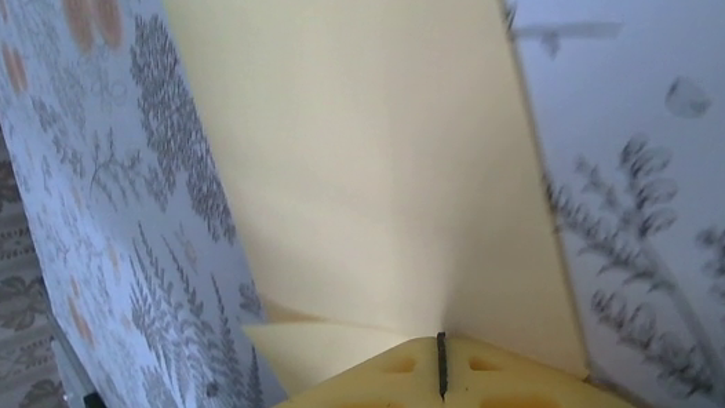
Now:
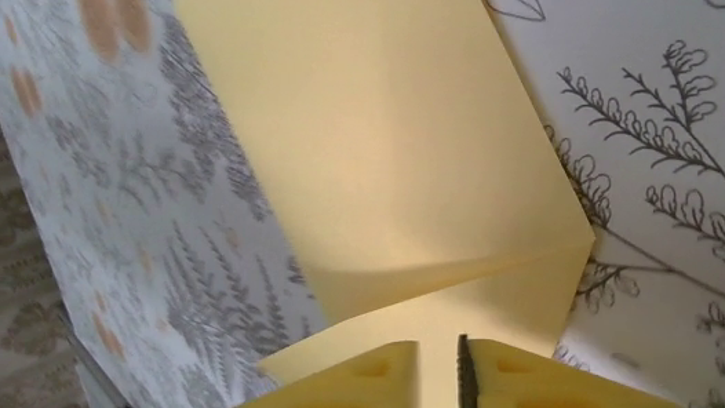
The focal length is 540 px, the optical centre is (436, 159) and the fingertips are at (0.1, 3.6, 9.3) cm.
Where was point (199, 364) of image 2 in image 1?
[157, 368]
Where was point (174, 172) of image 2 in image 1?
[140, 176]
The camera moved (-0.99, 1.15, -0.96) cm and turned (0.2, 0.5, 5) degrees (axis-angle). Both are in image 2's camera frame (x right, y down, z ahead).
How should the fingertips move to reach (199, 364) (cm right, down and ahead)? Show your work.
Same point in image 1: (157, 368)
Lens distortion: small
Corrected for the turn = (157, 368) rotated by (-0.2, -0.5, -5) degrees = (170, 395)
Disparity in y = 395 − 364 = 31 px
Pixels from centre = 395 − 159 = 236 px
Depth = (focal length × move down − pixels from centre × move ahead) / disparity = (540 × 1.15 − 236 × (-0.96)) / 31 = (621 − (-226.56)) / 31 = 847.56 / 31 = 27.3 cm
Right of the camera ≈ -12.2 cm
Down from the camera ≈ 10.5 cm
Offset = (right, down, depth) − fingertips = (-12.2, 10.5, 27.3) − (0.1, 3.6, 9.3) = (-12.3, 6.9, 18.0) cm
Between the fingers? no
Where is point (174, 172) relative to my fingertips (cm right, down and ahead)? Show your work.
Same point in image 1: (140, 176)
Lens distortion: small
Corrected for the turn = (140, 176) rotated by (-0.2, -0.5, -5) degrees = (136, 204)
Disparity in x = 136 − 174 = -38 px
Pixels from centre = 136 − 436 = -300 px
Depth = (focal length × move right − pixels from centre × move ahead) / disparity = (540 × (-0.99) − (-300) × (-0.96)) / (-38) = (-534.6 − 288) / (-38) = -822.6 / (-38) = 21.6 cm
Right of the camera = (x − centre x) × depth / focal length = (174 − 436) × 21.6 / 540 = -10.5 cm
Down from the camera = (y − centre y) × depth / focal length = (172 − 159) × 21.6 / 540 = 0.5 cm
Offset = (right, down, depth) − fingertips = (-10.5, 0.5, 21.6) − (0.1, 3.6, 9.3) = (-10.6, -3.1, 12.3) cm
Between the fingers? no
